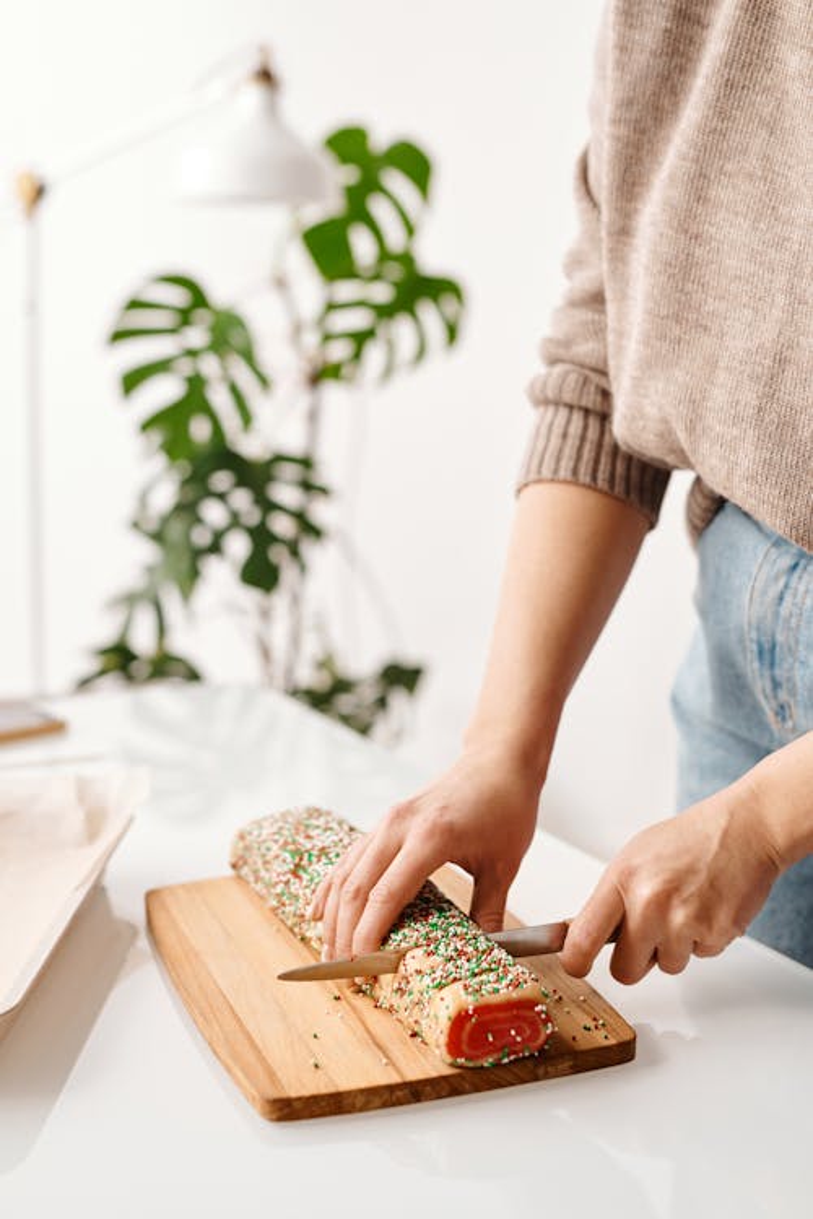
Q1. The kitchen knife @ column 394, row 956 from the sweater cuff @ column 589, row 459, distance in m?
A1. 0.45

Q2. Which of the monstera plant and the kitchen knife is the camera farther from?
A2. monstera plant

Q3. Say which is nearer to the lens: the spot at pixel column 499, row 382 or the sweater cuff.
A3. sweater cuff

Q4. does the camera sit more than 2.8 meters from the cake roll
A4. No

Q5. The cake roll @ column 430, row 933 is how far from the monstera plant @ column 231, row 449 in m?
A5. 1.66

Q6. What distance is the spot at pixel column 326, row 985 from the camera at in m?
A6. 1.28

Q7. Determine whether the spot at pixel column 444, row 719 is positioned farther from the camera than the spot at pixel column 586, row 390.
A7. Yes

